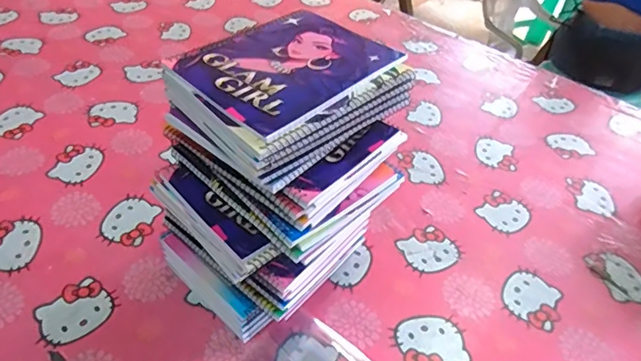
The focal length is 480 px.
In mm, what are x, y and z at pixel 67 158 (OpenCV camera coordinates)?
(-397, -35, 760)

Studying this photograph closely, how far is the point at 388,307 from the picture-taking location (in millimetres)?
619

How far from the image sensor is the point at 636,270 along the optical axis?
2.264 ft

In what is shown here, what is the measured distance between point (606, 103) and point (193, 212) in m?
0.910

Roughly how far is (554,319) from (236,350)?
402 millimetres

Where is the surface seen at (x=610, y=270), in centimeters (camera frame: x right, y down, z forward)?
(40.8, 12.6, 68.7)

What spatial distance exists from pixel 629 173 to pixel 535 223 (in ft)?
0.825

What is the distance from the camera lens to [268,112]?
1.365ft

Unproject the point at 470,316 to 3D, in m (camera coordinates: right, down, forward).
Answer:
(0.190, 0.171, 0.618)

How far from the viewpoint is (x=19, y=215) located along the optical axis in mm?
670

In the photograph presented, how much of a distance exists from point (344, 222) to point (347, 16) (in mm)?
851

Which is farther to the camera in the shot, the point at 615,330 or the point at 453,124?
the point at 453,124

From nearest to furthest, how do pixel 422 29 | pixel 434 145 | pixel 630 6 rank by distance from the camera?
pixel 434 145 < pixel 422 29 < pixel 630 6

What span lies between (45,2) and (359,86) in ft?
3.210

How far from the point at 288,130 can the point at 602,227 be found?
0.586m

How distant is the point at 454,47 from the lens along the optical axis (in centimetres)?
113.0

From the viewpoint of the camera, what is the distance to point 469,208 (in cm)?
75.3

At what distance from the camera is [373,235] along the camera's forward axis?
2.293 ft

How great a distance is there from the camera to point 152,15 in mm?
1130

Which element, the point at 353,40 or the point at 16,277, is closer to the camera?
the point at 353,40

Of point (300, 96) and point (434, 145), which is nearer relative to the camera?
point (300, 96)

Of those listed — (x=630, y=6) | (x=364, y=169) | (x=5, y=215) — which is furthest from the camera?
(x=630, y=6)

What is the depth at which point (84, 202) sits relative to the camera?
0.703 meters
